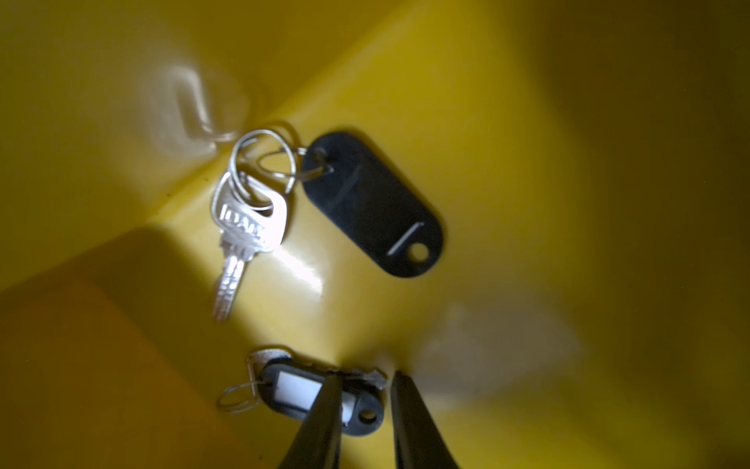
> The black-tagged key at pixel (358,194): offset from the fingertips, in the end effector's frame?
left 0.3 centimeters, up 6.3 centimeters and forward 1.2 centimeters
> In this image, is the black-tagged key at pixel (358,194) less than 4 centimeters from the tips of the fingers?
no
